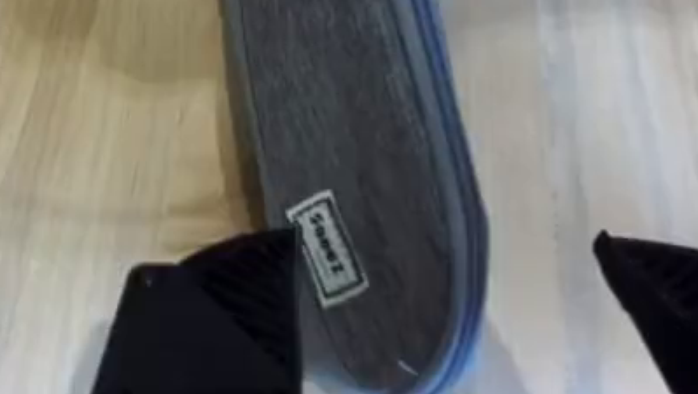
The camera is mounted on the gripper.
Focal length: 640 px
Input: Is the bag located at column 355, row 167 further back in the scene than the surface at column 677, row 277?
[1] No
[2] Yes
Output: 2
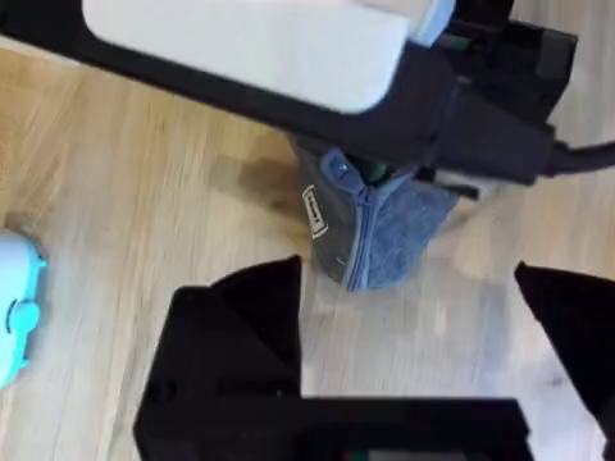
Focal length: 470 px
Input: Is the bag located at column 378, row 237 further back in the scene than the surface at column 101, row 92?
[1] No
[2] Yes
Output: 1
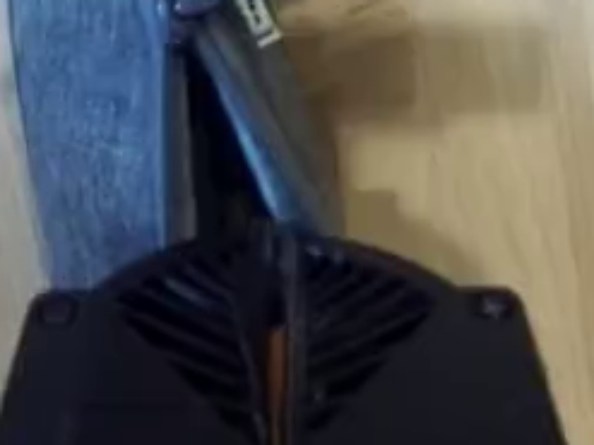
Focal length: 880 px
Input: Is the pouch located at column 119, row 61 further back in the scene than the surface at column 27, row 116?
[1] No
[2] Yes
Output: 1
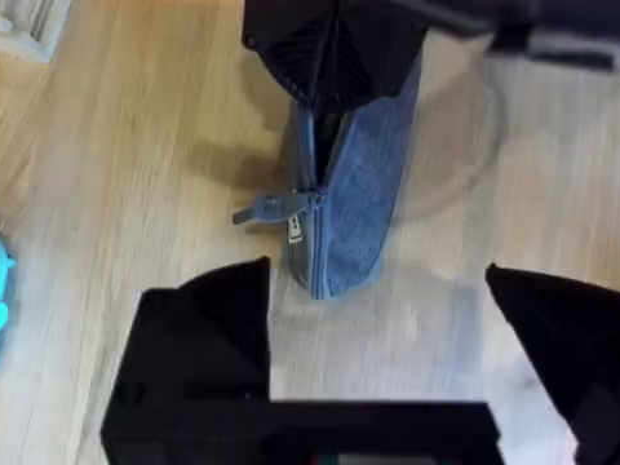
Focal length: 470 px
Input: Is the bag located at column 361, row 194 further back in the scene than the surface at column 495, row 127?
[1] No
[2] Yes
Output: 1
